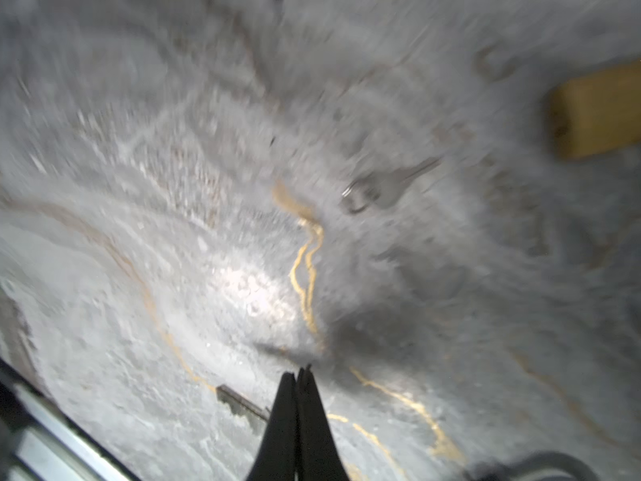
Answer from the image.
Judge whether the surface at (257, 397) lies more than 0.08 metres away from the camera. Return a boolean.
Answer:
true
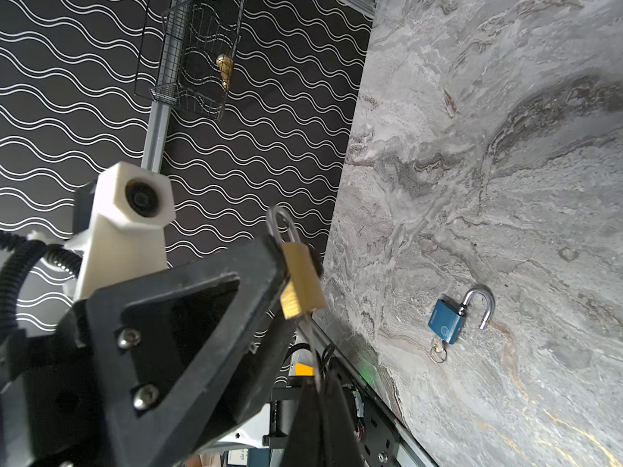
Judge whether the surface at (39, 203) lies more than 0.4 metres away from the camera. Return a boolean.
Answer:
true
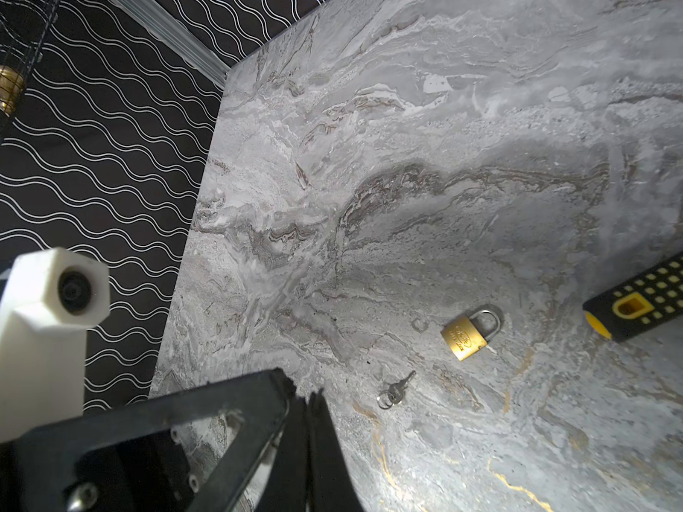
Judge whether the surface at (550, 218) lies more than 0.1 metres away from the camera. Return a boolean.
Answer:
true
